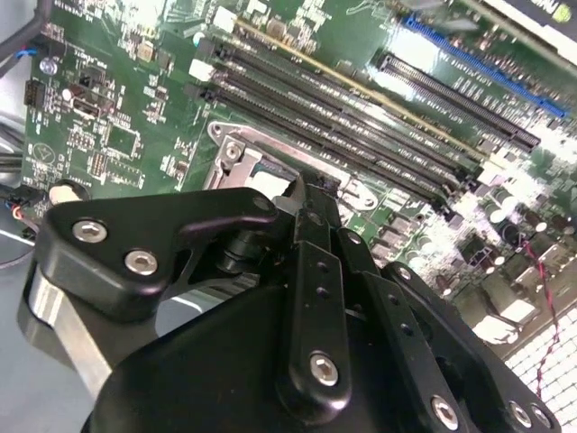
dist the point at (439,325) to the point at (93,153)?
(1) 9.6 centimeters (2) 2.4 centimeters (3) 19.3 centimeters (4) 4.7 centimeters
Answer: 3
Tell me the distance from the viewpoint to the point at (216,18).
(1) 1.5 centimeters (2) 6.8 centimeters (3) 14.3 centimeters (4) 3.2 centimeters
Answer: 3
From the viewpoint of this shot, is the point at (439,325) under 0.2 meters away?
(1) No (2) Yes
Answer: 2
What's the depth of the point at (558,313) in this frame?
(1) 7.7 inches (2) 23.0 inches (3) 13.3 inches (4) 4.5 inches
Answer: 1
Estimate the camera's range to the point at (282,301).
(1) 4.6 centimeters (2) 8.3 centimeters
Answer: 2
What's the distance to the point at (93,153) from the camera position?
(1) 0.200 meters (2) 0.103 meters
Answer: 1
